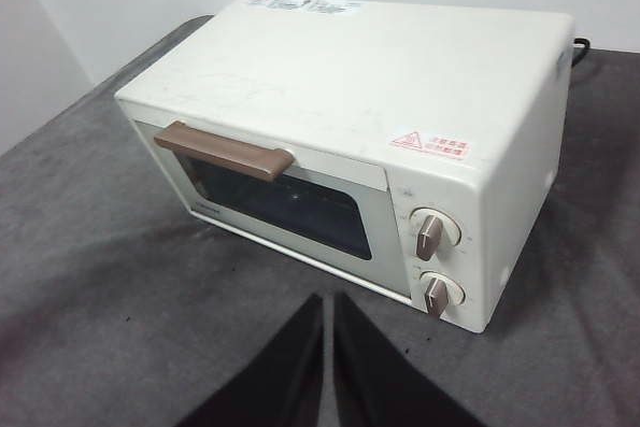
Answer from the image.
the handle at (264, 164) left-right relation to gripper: Left
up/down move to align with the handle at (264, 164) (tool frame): Down 38 mm
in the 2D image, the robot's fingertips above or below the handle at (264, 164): Below
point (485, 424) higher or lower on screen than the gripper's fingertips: Lower
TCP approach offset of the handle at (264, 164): 239 mm
